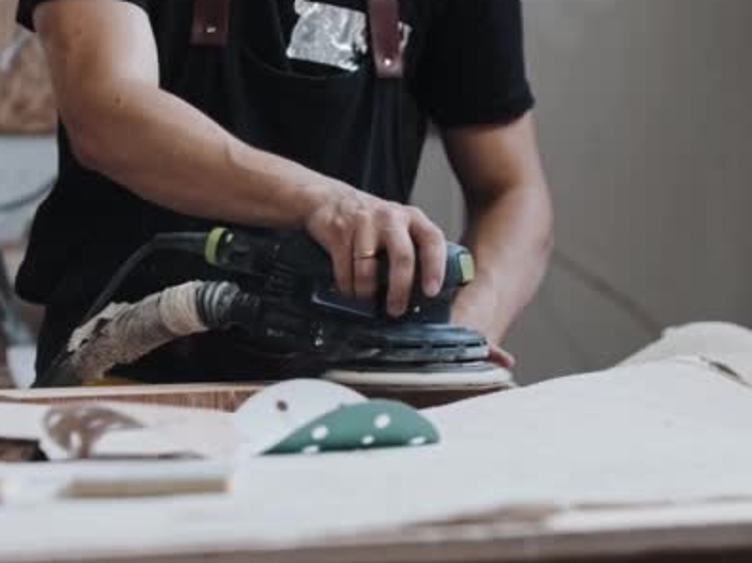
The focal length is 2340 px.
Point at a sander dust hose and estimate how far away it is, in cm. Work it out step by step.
Position in the image: (147, 328)
Opposite edges: (44, 373), (248, 293)
Span in the image = sqrt((248 - 44)**2 + (373 - 293)**2) = 219 px
Actual span ~ 18.7 cm
Distance = focal length * actual span / span in the image = 2340 * 18.7 / 219 = 199.8 cm
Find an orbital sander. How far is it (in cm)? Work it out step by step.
Position in the image: (284, 316)
Opposite edges: (94, 305), (486, 343)
Span in the image = sqrt((486 - 94)**2 + (343 - 305)**2) = 394 px
Actual span ~ 32.9 cm
Distance = focal length * actual span / span in the image = 2340 * 32.9 / 394 = 195.4 cm
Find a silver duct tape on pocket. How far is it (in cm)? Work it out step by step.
Position in the image: (332, 35)
Opposite edges: (294, 31), (408, 42)
Span in the image = sqrt((408 - 294)**2 + (42 - 31)**2) = 115 px
Actual span ~ 11.5 cm
Distance = focal length * actual span / span in the image = 2340 * 11.5 / 115 = 234.0 cm
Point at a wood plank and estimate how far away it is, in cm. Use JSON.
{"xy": [219, 394], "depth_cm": 186.3}
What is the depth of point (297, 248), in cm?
193.3
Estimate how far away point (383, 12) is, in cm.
235.2
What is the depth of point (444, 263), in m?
1.91
